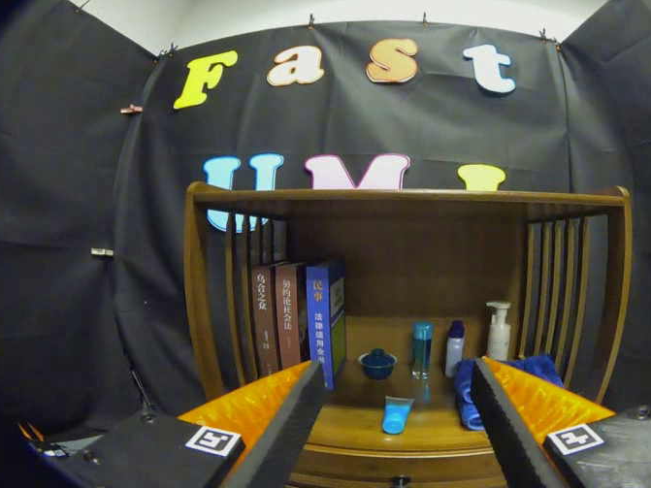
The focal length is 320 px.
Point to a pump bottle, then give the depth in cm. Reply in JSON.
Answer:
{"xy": [499, 331], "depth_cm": 53.6}

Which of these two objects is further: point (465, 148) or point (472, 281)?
point (465, 148)

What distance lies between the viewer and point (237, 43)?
1179mm

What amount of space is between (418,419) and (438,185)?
2.705 feet

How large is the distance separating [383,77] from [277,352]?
1.116 m

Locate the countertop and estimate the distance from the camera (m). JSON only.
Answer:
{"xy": [353, 430], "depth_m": 0.404}

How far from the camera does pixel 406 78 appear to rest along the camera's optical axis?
1.030 m

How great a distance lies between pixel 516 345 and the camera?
59.2 centimetres

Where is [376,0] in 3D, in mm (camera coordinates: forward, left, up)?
(1106, -149, 1377)

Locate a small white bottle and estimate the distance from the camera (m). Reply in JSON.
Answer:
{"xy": [455, 347], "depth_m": 0.555}

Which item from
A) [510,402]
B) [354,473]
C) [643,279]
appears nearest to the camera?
[510,402]

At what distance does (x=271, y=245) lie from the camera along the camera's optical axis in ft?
2.074

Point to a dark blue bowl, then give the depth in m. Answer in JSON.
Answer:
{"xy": [377, 363], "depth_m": 0.575}

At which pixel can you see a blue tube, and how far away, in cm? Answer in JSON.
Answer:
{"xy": [397, 414], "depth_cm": 42.0}

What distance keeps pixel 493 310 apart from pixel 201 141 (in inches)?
47.98

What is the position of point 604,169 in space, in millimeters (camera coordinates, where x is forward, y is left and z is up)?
(767, -963, 310)

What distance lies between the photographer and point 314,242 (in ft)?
2.377

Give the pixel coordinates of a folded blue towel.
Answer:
(464,397)

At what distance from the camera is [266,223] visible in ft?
2.080

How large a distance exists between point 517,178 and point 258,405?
1.112 m

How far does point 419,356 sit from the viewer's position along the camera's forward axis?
578 mm

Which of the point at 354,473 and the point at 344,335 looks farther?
the point at 344,335

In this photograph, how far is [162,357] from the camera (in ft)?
3.951
